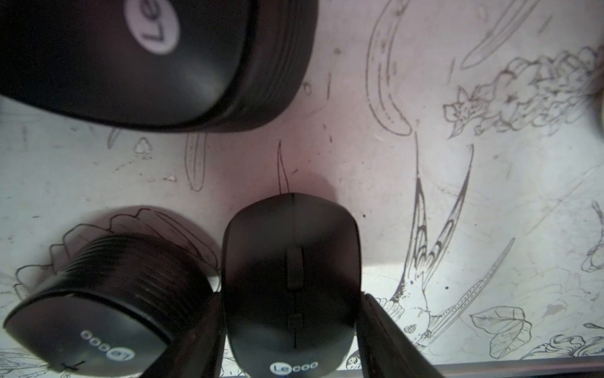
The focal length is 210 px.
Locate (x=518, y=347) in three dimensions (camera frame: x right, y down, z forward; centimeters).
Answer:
(16.6, 11.1, 15.5)

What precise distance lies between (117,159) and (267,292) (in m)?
0.073

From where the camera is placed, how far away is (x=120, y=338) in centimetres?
7.7

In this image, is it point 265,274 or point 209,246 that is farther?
point 209,246

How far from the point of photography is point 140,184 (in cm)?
8.5

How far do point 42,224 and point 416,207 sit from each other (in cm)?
16.5

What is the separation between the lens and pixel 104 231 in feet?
0.307

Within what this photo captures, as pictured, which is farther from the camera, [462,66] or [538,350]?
[538,350]

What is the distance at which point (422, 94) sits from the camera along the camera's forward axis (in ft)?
0.254

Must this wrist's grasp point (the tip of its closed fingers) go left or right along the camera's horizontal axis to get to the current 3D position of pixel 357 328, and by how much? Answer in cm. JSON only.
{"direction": "right", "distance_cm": 2.5}

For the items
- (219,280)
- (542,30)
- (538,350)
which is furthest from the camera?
(538,350)

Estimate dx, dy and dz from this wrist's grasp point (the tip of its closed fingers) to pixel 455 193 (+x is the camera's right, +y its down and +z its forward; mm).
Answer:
(74, -47, 1)

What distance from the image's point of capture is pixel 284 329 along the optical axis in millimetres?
79

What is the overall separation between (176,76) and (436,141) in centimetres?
9.2

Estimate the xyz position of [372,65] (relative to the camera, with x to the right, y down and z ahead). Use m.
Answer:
(0.027, -0.038, 0.073)

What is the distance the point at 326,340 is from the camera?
82mm

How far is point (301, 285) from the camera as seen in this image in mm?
77

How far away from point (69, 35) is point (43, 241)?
0.101m

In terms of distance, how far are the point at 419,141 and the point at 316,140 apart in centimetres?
4.2

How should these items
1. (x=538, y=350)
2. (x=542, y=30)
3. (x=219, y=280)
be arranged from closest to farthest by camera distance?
(x=542, y=30), (x=219, y=280), (x=538, y=350)

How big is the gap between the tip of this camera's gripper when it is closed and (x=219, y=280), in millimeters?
40

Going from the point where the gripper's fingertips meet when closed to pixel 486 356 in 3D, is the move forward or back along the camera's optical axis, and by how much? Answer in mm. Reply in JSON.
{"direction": "forward", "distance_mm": 62}

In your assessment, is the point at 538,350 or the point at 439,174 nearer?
the point at 439,174

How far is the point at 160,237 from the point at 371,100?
0.341 feet

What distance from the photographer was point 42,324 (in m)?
0.079

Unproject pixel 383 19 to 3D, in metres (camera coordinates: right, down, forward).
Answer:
(0.029, -0.049, 0.067)

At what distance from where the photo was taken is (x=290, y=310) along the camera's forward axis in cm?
7.8
